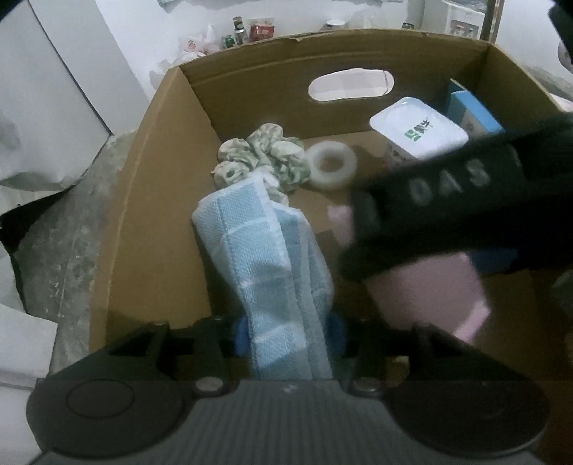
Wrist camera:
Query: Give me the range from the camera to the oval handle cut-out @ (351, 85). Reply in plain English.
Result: 20 cm.
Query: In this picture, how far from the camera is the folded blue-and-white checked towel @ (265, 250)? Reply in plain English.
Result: About 13 cm.
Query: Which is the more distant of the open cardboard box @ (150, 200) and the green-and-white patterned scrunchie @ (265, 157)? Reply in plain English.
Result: The green-and-white patterned scrunchie is the more distant one.
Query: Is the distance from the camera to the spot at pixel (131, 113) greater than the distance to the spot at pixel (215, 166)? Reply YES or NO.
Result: YES
